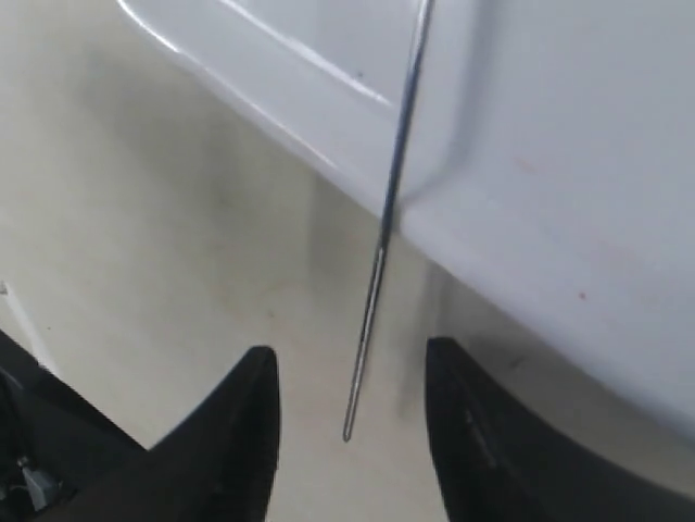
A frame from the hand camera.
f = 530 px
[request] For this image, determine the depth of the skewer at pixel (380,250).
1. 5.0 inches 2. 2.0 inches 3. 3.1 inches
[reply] 1.
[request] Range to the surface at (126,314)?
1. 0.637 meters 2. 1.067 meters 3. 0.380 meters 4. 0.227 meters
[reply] 4.
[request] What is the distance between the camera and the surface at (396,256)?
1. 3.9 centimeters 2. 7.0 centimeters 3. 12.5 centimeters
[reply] 3.
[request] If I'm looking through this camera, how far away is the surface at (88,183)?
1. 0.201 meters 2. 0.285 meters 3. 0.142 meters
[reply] 1.
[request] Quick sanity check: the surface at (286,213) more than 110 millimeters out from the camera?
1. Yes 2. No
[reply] 1.
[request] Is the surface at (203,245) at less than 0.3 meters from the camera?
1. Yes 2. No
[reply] 1.
